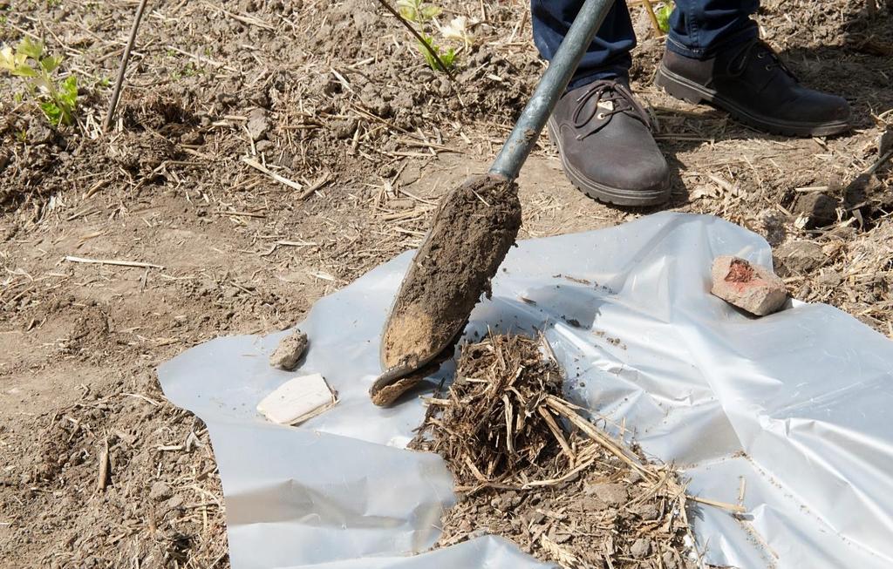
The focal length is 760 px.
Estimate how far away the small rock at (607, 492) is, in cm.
164.3
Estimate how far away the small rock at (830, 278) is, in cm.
221.3
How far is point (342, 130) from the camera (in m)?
3.023
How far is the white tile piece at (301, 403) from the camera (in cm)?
193.4
